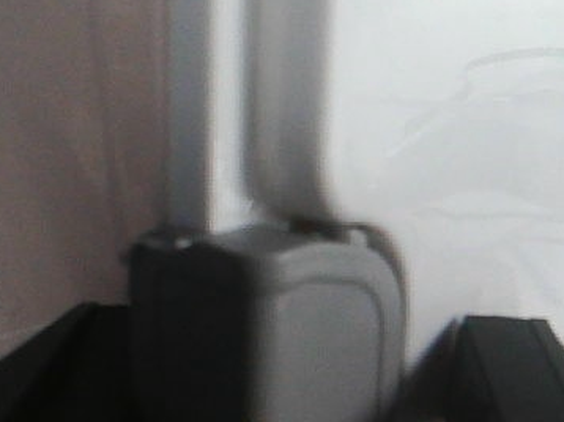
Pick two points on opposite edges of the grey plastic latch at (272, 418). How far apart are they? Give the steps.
Actual span: about 3.0 cm
Opposite edges: (147, 418), (382, 418)
Span in the image = 382 - 147 = 235 px
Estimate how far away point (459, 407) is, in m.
0.102
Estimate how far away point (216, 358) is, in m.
0.085
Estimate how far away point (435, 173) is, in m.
0.105
